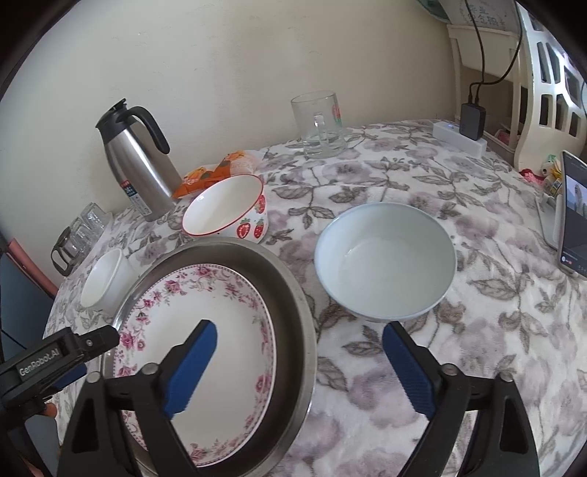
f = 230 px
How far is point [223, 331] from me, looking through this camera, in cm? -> Estimated at 18.7 cm.
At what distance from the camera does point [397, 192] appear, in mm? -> Maybe 261 mm.
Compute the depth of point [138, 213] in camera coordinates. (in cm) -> I'd estimate 49.2 cm.
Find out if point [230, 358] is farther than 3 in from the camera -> yes
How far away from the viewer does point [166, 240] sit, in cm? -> About 34.2 cm from the camera.
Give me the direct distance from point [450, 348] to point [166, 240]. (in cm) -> Best guess: 41.9 cm.
